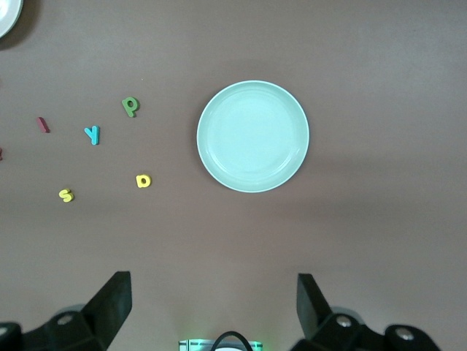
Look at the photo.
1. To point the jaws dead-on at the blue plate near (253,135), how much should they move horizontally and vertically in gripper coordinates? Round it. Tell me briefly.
Move 5 cm to the right and 9 cm up.
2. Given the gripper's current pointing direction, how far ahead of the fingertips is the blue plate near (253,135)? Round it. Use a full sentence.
The remaining forward travel before the fingers are even with the blue plate near (253,135) is 37 cm.
